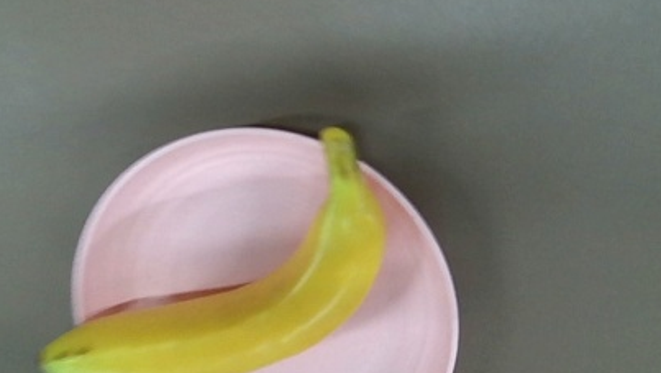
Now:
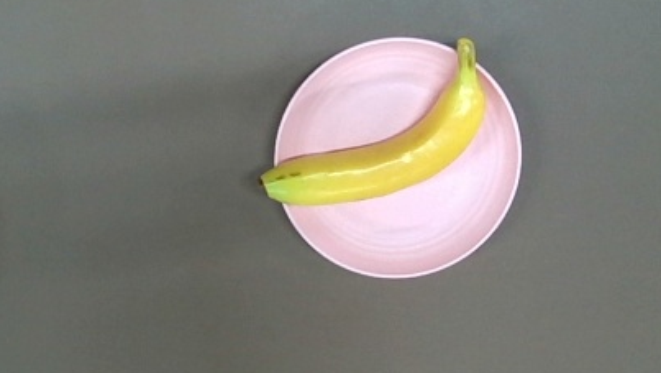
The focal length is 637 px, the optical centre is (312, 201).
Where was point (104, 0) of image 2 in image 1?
out of view
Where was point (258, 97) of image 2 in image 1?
[67, 216]
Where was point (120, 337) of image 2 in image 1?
out of view
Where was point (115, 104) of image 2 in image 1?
out of view
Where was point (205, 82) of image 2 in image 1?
out of view
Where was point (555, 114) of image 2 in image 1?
[523, 230]
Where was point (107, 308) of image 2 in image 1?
out of view
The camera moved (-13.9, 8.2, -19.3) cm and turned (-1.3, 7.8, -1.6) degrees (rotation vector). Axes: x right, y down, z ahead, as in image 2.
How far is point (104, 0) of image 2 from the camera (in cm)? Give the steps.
Same point in image 1: out of view, so can't triangulate
Estimated depth ≈ 50.9 cm
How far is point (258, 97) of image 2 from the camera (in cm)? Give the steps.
Same point in image 1: (67, 216)
Lens distortion: small
Without the rotation = (67, 216) rotated by (1.3, -7.8, 1.6) degrees = (-39, 193)
Parallax in x = -39 - 258 = -297 px
Pixels from centre = -39 - 312 = -351 px
Depth = (focal length · move right - pixels from centre · move ahead) / parallax = (637 · (-13.9) - (-351) · (-19.3)) / (-297) = (-8854.3 - 6774.3) / (-297) = -15628.6 / (-297) = 52.6 cm
